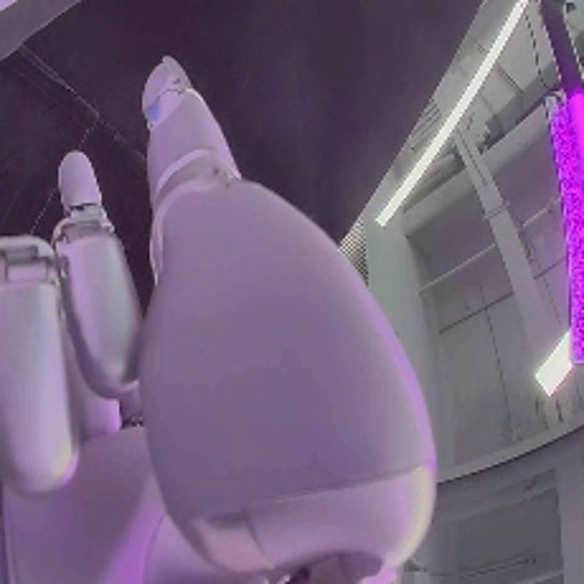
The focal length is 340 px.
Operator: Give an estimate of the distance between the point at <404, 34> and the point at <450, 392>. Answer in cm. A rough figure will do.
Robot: 236 centimeters
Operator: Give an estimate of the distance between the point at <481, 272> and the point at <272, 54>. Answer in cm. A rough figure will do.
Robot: 244 centimeters
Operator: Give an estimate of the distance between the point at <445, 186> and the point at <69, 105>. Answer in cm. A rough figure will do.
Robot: 272 centimeters
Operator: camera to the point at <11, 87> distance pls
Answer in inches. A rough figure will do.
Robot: 27 inches
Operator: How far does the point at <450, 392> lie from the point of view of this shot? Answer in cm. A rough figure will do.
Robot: 279 centimeters
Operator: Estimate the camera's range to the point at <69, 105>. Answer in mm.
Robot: 839 millimeters
